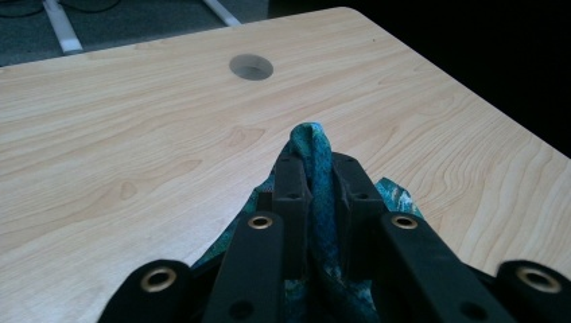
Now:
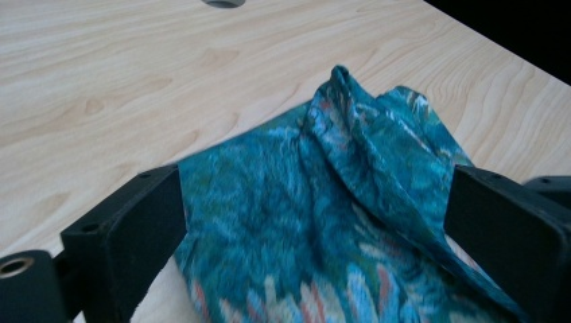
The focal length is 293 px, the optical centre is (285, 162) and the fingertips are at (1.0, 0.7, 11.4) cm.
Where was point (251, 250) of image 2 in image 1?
out of view
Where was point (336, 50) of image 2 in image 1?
[357, 128]
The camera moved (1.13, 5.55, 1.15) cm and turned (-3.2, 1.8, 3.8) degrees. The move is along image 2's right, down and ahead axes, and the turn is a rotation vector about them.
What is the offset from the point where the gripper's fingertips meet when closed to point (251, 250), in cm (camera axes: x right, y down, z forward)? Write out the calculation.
Match in image 1: out of view, so can't triangulate
Estimated depth ≈ 14.5 cm
Right of the camera = (x − centre x) × depth ÷ focal length = (251 − 285) × 14.5 ÷ 293 = -1.7 cm
Down from the camera = (y − centre y) × depth ÷ focal length = (250 − 162) × 14.5 ÷ 293 = 4.4 cm
Offset = (right, down, depth) − fingertips = (-1.7, 4.4, 14.5) − (1.0, 0.7, 11.4) = (-2.7, 3.7, 3.1) cm
Between the fingers? no
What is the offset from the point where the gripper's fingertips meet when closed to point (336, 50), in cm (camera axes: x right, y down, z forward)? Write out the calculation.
Match in image 1: (357, 128)
Lens distortion: small
With the camera's turn undone = (357, 128) rotated by (3.2, -1.8, -3.8) degrees = (345, 107)
Disparity in y = 107 − 50 = 57 px
Pixels from centre = 107 − 162 = -55 px
Depth = (focal length × move down − pixels from centre × move ahead) ÷ disparity = (293 × 5.55 − (-55) × 1.15) ÷ 57 = (1626.15 − (-63.25)) ÷ 57 = 1689.4 ÷ 57 = 29.6 cm
Right of the camera = (x − centre x) × depth ÷ focal length = (336 − 285) × 29.6 ÷ 293 = 5.2 cm
Down from the camera = (y − centre y) × depth ÷ focal length = (50 − 162) × 29.6 ÷ 293 = -11.3 cm
Offset = (right, down, depth) − fingertips = (5.2, -11.3, 29.6) − (1.0, 0.7, 11.4) = (4.2, -12.0, 18.2) cm
Between the fingers? no
